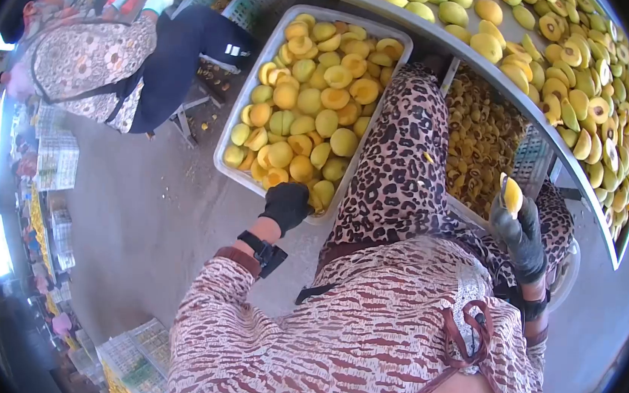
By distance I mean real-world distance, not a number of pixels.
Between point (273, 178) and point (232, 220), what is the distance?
390 millimetres

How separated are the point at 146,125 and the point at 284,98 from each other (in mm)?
506

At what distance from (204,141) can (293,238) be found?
22.37 inches

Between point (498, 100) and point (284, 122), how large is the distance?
0.666 metres

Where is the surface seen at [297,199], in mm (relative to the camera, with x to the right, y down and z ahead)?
(-33, 6, 444)

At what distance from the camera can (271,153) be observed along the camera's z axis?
1.776 ft

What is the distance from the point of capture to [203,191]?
3.021 feet

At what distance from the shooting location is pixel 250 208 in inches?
33.14

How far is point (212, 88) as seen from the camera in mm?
870

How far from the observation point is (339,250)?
384 millimetres

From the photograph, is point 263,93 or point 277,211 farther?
point 263,93

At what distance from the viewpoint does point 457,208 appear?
1.462 ft

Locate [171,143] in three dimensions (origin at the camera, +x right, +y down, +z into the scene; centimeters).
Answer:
(-69.9, -25.9, 95.4)

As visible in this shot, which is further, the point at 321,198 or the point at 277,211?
the point at 321,198

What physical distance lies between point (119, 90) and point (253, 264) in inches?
24.32

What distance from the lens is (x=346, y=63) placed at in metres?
0.477

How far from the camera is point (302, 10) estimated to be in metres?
0.488

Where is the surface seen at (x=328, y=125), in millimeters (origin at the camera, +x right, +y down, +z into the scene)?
(33, -157, 498)

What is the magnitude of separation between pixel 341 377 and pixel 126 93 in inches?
30.66

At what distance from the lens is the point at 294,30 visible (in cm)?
49.6
